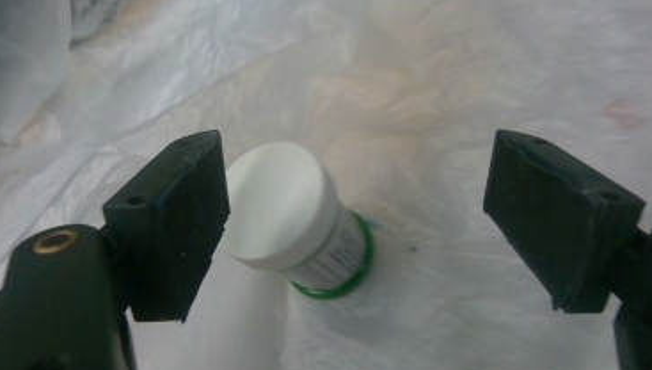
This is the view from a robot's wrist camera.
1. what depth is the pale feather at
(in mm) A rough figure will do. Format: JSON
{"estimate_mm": null}
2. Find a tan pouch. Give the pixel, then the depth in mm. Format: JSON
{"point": null, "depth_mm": null}
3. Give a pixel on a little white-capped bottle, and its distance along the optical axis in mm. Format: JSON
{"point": [294, 223], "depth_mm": 113}
